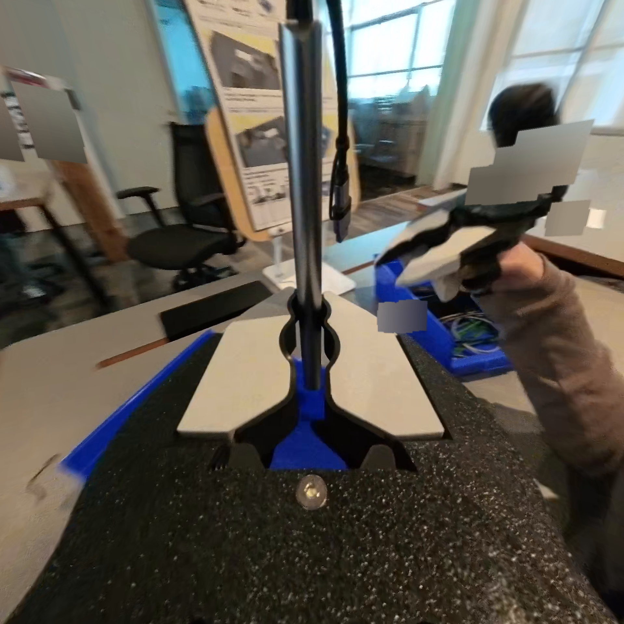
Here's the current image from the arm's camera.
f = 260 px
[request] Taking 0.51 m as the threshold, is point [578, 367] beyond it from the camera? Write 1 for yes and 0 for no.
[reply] 0
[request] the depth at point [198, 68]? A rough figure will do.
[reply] About 3.0 m.
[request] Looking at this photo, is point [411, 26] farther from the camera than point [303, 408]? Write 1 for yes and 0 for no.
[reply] 1
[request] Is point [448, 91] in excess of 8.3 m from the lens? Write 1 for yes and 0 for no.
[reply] 0
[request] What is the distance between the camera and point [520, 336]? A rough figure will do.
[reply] About 0.3 m.
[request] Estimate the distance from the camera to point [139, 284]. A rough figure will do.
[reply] About 2.0 m.
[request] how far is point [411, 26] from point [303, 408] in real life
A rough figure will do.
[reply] About 5.6 m.
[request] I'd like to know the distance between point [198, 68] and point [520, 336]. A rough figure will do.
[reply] About 4.2 m.
